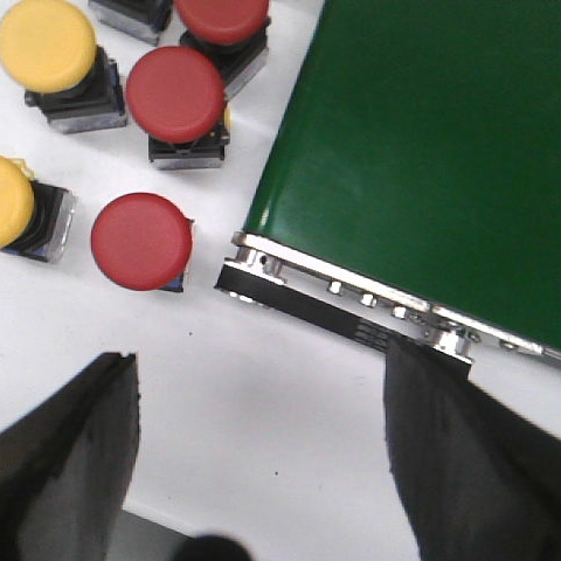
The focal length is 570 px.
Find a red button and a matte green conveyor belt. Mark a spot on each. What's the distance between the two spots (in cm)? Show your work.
Red button: at (140, 234), depth ≈ 21.8 cm
Matte green conveyor belt: at (450, 163), depth ≈ 23.4 cm
Difference across the image ≈ 12.6 cm
Depth difference = 23.4 - 21.8 = 1.6 cm
Distance = sqrt(difference across the image^2 + depth difference^2) = sqrt(12.6^2 + 1.6^2) = 12.7 cm
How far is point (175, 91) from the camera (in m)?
0.224
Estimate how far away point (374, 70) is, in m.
0.235
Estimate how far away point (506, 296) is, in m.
0.231
